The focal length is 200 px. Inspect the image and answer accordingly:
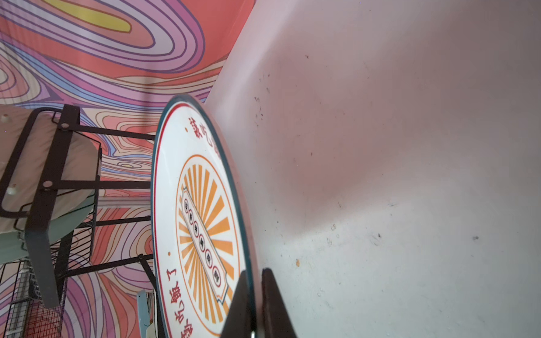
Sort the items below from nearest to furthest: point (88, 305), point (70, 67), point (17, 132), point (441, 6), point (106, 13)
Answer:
point (441, 6) < point (17, 132) < point (106, 13) < point (70, 67) < point (88, 305)

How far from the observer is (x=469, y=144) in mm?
141

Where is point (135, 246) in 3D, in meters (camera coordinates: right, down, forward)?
(-0.582, 0.312, 0.837)

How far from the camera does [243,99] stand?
0.353 m

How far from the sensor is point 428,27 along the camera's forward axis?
0.161 meters

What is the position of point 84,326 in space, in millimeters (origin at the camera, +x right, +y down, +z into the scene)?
(-634, 502, 650)

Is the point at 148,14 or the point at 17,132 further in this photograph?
the point at 148,14

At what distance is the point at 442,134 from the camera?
0.151 meters

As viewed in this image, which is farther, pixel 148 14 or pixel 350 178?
pixel 148 14

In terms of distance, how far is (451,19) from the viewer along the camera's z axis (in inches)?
5.96

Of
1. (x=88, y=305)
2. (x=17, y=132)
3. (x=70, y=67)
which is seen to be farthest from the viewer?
(x=88, y=305)

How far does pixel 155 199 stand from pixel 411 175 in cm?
24.0

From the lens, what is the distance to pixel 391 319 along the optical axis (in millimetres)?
167

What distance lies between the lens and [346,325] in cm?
19.1

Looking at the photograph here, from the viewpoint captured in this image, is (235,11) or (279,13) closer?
(279,13)

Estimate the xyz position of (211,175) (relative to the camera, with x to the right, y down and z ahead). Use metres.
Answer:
(-0.040, 0.004, 0.132)

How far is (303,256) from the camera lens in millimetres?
231

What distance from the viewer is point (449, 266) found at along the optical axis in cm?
14.5

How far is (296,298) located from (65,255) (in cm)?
45.9

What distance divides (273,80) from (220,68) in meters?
0.239

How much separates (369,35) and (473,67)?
84 mm

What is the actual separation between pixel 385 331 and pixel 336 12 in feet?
0.919

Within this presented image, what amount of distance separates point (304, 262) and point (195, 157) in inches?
6.34
